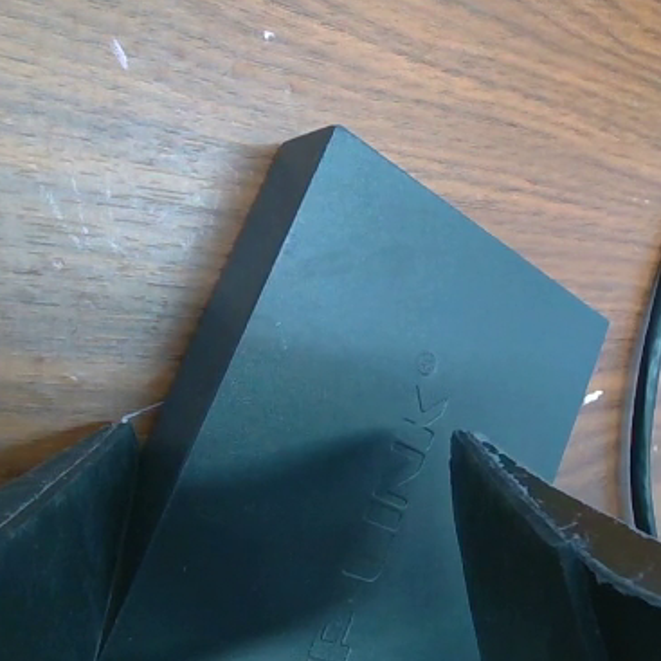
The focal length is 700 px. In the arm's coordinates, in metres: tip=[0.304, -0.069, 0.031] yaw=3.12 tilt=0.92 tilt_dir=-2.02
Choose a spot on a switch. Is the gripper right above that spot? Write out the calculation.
Switch: at (371, 433)
Going straight down, the gripper lands at: (291, 443)
Gap right in the image ≈ 0.015 m
Gap up in the image ≈ 0.002 m
Image right, in the arm's axes = (cos(yaw), sin(yaw)) = (cos(3.12), sin(3.12)) = (-1.000, 0.022)
Image up, in the arm's axes = (-sin(yaw), cos(yaw)) = (-0.022, -1.000)
Move = gap right × image right + gap up × image up = 0.015 × (-1.000, 0.022) + 0.002 × (-0.022, -1.000) = (-0.015, -0.002) m
Target = tip + move = (0.304, -0.069) + (-0.015, -0.002) = (0.289, -0.071) m
Distance to move = √((-0.015)² + (-0.002)²) = 0.015 m
Lined up (within 0.02 m)? 0.015 < 0.02, so yes
